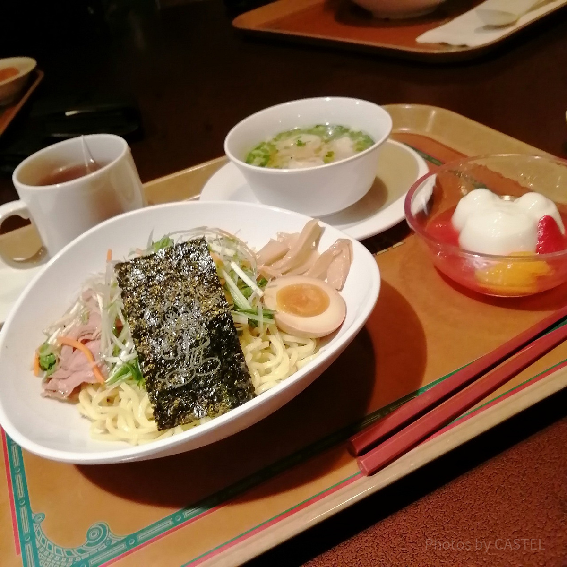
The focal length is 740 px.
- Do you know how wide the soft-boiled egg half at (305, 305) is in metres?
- Roughly 0.035m.
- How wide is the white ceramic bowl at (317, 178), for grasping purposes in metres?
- Roughly 0.107m.
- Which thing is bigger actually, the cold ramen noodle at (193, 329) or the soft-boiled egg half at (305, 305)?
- The cold ramen noodle.
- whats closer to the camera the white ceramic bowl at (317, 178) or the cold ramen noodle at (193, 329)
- The cold ramen noodle.
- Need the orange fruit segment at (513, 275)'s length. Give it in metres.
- Roughly 0.044m.
